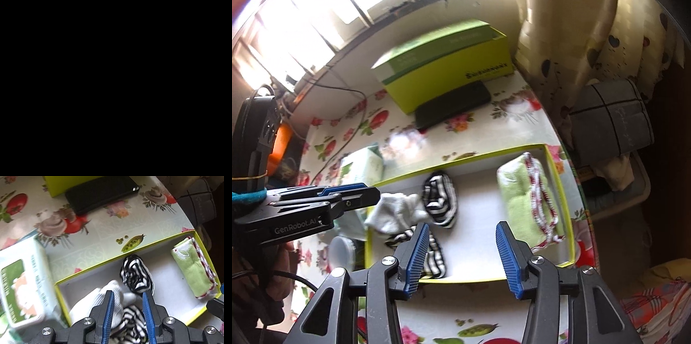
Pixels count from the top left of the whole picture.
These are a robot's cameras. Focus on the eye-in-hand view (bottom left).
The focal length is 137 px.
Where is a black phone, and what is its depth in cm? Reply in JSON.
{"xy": [101, 193], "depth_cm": 26.9}
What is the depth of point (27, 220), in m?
0.225
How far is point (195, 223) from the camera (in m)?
0.578
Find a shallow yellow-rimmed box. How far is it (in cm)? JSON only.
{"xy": [157, 244], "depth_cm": 24.0}
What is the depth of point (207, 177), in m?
0.575
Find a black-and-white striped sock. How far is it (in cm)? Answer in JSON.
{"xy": [135, 275], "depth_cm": 21.4}
